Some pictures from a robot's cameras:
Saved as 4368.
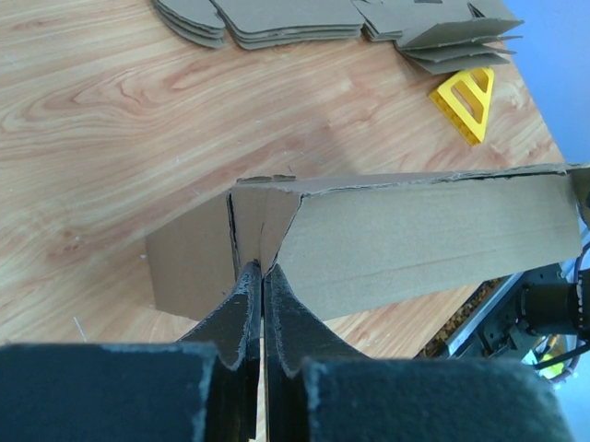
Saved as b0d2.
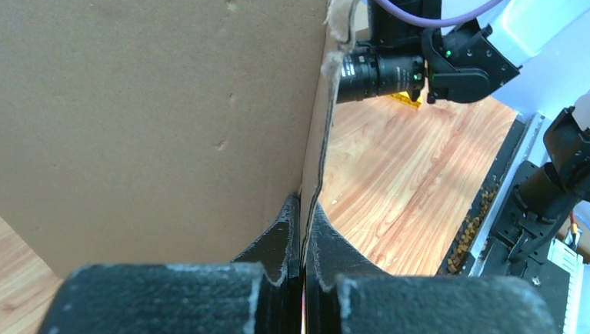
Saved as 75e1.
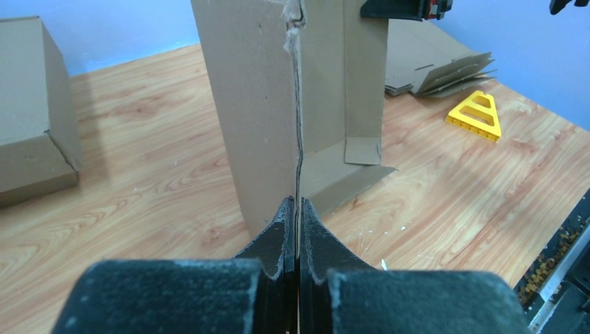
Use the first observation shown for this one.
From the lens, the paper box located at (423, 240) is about 21.0 centimetres away.
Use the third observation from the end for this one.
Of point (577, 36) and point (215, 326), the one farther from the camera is point (577, 36).
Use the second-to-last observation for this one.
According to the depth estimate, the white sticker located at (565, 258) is 41.6 centimetres from the camera.
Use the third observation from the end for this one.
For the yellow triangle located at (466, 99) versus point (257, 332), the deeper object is the yellow triangle located at (466, 99).
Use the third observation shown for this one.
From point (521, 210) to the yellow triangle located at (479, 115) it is 20.7 centimetres.
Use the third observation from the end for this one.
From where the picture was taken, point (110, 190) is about 31.0 centimetres away.
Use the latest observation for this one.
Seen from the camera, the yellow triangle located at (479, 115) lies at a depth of 56.8 centimetres.
